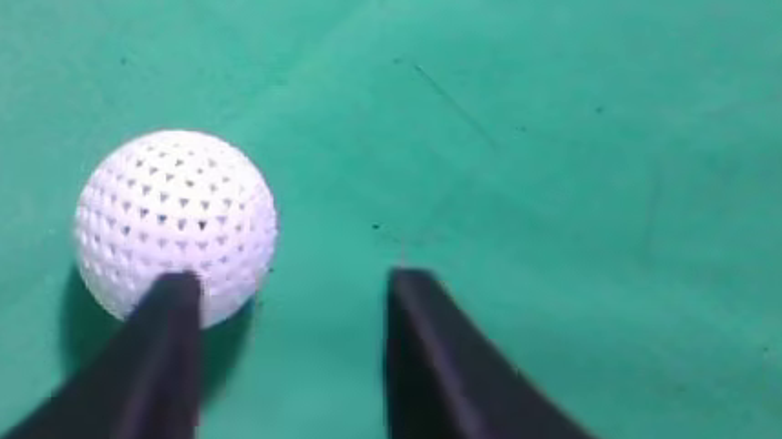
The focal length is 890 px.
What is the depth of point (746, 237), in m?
0.215
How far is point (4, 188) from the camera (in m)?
0.202
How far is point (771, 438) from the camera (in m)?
0.209
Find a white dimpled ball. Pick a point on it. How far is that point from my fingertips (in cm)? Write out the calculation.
Where the fingertips would meet: pixel (301, 340), depth ~ 12.0 cm
White dimpled ball: pixel (177, 203), depth ~ 16.6 cm
Forward = object depth - fingertip depth = 16.6 - 12.0 = 4.6 cm
Right of the fingertips ~ -2.2 cm
Down from the fingertips ~ -1.3 cm
Total distance = sqrt(forward**2 + right**2 + down**2) = sqrt(4.6**2 + (-2.2)**2 + (-1.3)**2) = 5.3 cm
